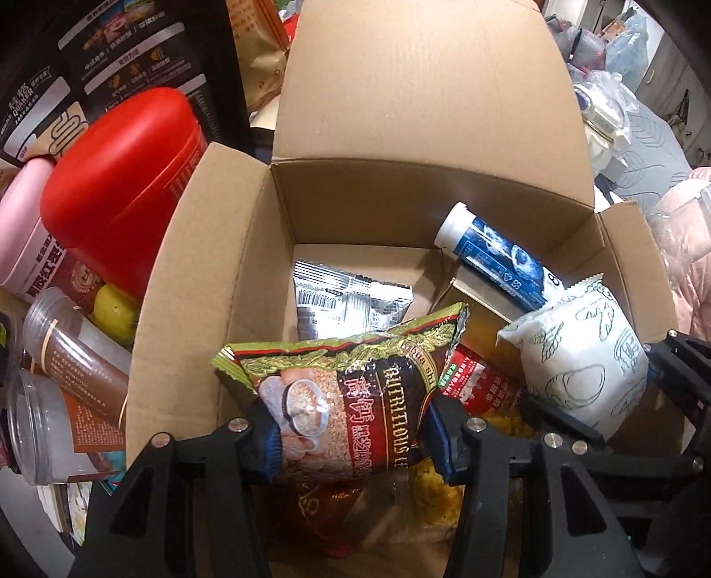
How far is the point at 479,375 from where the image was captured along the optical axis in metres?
0.165

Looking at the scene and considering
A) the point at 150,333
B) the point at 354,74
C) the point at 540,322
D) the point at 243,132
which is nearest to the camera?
the point at 150,333

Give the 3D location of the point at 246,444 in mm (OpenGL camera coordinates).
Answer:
(-32, -42, -68)

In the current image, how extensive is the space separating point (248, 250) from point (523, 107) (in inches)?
7.77

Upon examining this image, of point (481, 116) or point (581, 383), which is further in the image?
point (481, 116)

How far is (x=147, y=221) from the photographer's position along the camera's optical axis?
8.8 cm

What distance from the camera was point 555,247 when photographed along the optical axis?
190 mm

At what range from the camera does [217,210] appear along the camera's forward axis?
0.334 feet

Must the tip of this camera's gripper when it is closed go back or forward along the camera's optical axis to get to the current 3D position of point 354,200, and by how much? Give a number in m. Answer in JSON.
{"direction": "forward", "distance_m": 0.033}

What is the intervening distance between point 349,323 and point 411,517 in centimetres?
14.5

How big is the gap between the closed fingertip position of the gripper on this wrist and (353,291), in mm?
41

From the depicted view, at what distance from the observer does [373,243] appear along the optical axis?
8.17 inches

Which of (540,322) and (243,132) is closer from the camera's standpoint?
(540,322)

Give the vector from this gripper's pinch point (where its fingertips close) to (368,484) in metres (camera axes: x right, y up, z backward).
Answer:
(0.009, -0.087, -0.021)

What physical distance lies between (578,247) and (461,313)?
0.160m

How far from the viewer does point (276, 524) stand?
11.9cm

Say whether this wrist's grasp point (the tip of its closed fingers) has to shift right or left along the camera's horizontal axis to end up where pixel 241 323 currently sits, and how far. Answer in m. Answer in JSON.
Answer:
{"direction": "left", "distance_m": 0.050}

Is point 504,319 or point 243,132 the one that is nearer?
point 504,319

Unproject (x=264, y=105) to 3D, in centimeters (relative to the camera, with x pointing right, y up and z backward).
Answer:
(-8.4, 18.1, -19.5)

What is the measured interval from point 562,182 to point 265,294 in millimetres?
207

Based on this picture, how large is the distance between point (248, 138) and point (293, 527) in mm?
286

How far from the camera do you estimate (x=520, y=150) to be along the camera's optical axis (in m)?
0.131

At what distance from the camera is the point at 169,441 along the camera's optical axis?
0.060 metres

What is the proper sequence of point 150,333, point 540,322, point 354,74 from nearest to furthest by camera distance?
point 150,333 → point 540,322 → point 354,74

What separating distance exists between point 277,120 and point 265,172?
3.4cm

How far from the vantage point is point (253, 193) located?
0.403 feet

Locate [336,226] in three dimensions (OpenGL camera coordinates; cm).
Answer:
(-1.3, 5.3, -19.0)
